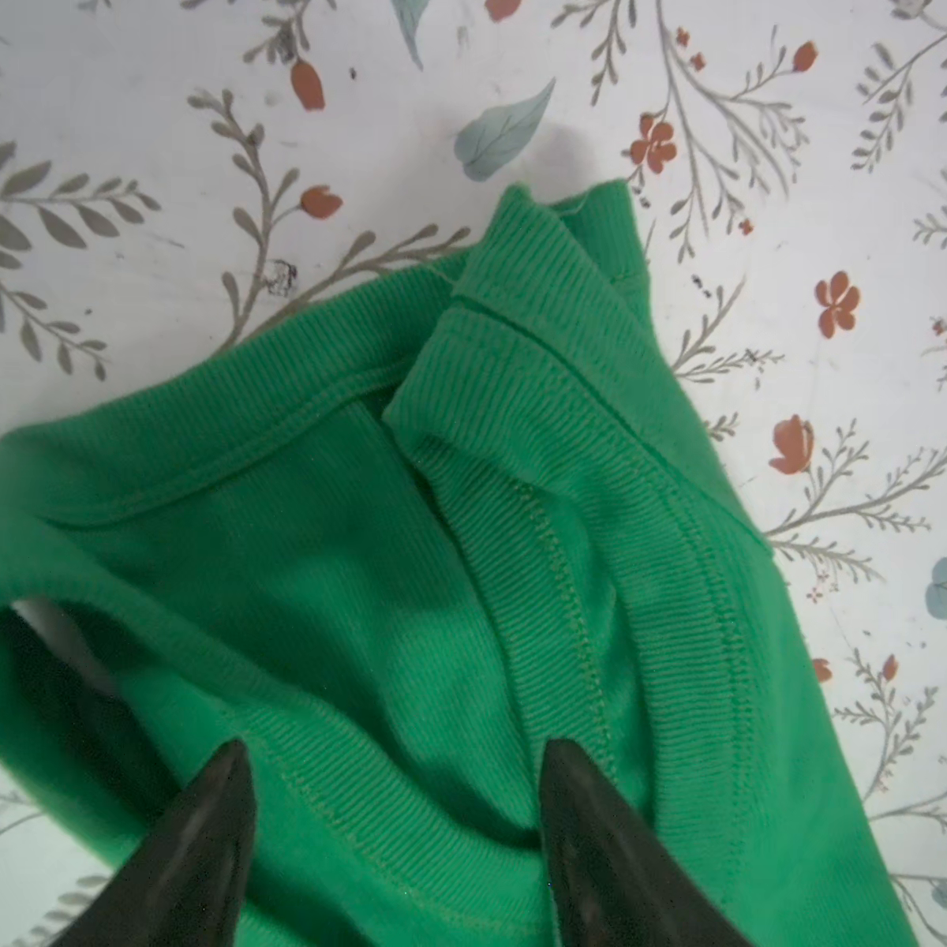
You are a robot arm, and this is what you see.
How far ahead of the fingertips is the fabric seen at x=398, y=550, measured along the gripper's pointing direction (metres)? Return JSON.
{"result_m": 0.039}
